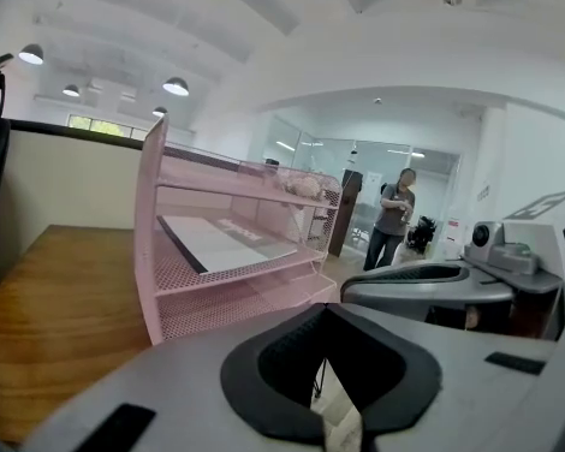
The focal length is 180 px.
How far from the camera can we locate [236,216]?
41.6cm

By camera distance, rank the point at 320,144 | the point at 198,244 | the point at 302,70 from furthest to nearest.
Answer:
the point at 320,144 > the point at 302,70 > the point at 198,244

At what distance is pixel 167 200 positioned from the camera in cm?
38.1

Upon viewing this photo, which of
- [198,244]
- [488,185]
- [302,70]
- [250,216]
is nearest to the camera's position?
[198,244]

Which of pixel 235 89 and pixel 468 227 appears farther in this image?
pixel 235 89

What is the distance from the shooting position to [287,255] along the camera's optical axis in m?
0.252

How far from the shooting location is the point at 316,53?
1820 mm

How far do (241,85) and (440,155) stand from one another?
4103 millimetres

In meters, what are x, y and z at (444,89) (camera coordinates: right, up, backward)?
(1.262, 1.135, -0.867)

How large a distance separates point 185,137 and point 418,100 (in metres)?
6.230

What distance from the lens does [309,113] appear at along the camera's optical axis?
11.853 ft

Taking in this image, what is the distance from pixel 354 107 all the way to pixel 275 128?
1695 millimetres

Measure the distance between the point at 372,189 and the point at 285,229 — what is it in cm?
343.6

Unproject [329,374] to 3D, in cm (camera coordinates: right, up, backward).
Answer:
(23.7, -89.6, -90.0)

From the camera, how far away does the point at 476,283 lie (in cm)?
6.8

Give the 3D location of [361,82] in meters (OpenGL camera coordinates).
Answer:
(0.735, 1.477, -1.407)

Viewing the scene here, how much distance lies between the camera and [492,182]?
88.6 cm

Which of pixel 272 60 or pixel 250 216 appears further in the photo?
pixel 272 60

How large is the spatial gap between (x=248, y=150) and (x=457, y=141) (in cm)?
371.5

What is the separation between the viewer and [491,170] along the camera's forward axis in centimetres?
96.8

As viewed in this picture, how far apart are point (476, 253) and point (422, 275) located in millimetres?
50

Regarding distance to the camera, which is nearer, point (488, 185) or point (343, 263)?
point (488, 185)

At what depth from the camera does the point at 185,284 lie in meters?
0.146
